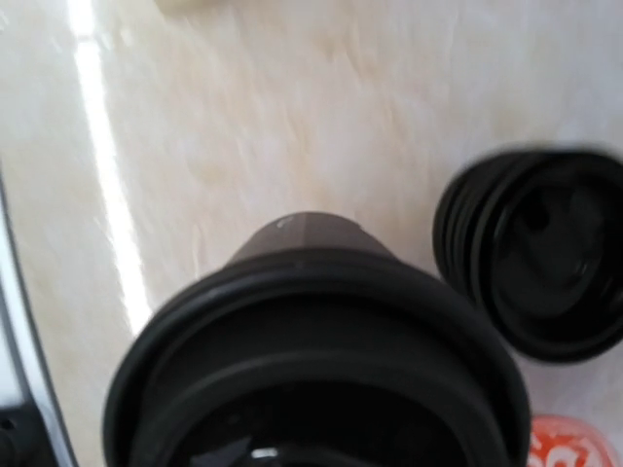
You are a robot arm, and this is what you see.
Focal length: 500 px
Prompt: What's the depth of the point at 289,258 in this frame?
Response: The depth is 3.2 inches.

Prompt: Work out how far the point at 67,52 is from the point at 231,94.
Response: approx 4.0 inches

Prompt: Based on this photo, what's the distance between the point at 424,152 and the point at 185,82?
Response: I'd say 5.4 inches.

